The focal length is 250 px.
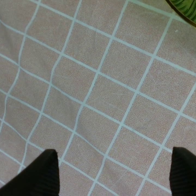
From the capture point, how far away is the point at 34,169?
95mm

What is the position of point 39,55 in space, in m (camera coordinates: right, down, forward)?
(-0.068, -0.050, 0.293)

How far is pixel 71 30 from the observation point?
0.903ft

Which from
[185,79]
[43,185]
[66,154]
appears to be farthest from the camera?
[66,154]

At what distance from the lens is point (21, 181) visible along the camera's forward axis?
0.087m

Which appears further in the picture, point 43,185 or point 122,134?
point 122,134

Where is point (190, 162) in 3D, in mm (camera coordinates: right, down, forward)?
(36, 25, 96)

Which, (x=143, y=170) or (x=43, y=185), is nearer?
(x=43, y=185)

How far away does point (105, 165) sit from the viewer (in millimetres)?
278

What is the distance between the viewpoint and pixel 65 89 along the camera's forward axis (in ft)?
0.938

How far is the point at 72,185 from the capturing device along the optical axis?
0.983 feet

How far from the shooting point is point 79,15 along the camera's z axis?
0.271 meters

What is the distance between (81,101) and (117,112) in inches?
1.71

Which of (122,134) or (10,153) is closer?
(122,134)

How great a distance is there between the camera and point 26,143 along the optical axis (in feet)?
1.040

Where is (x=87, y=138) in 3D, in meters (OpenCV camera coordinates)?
(-0.012, 0.047, 0.282)

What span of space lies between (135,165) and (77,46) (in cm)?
14.4

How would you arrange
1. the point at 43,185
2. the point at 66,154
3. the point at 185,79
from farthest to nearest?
the point at 66,154 → the point at 185,79 → the point at 43,185

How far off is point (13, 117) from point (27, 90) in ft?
0.137

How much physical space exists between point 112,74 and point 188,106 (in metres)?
0.085

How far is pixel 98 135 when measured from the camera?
0.277m

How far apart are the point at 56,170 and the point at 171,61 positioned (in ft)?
0.568

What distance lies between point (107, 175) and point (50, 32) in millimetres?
174
